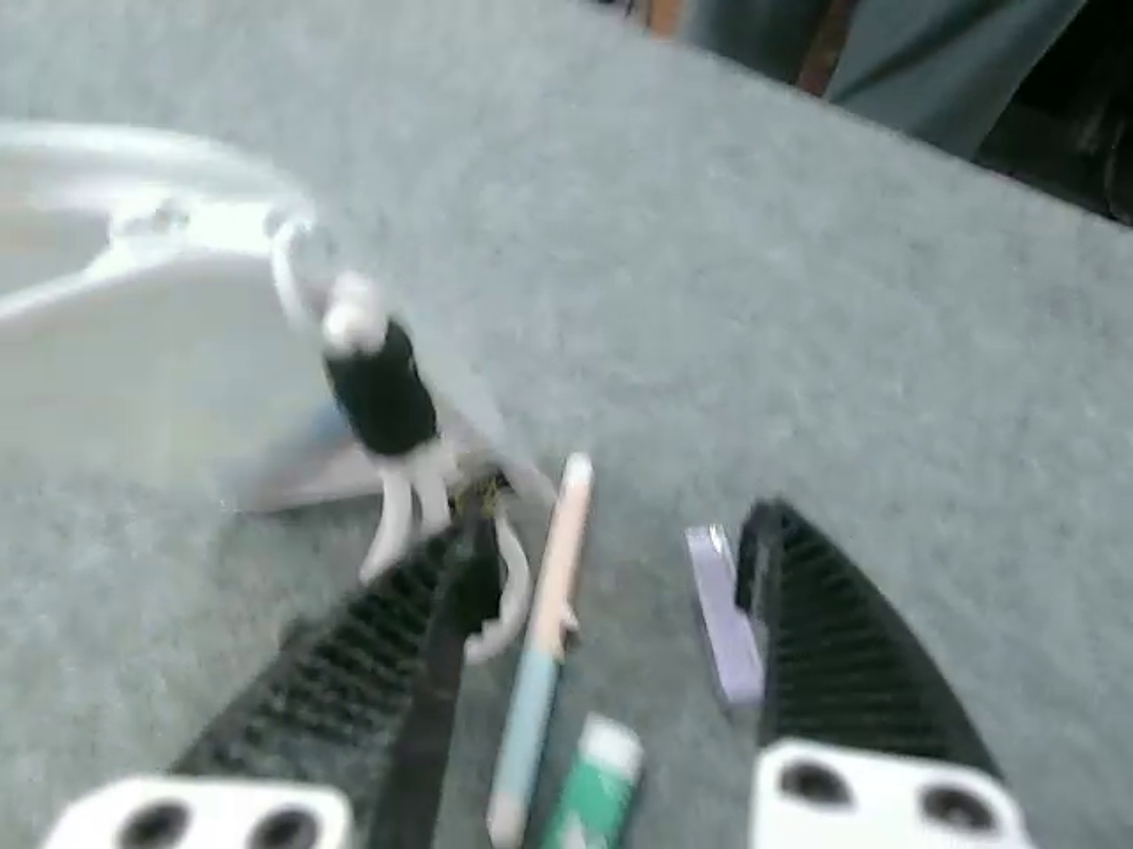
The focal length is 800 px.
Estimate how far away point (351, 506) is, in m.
0.319
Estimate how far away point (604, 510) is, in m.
0.318
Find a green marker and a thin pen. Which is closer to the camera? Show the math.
Green marker: pixel (595, 795), depth: about 25.4 cm
Thin pen: pixel (540, 635), depth: about 28.1 cm
Depths: 25.4 < 28.1
Answer: green marker
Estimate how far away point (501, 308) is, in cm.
35.0
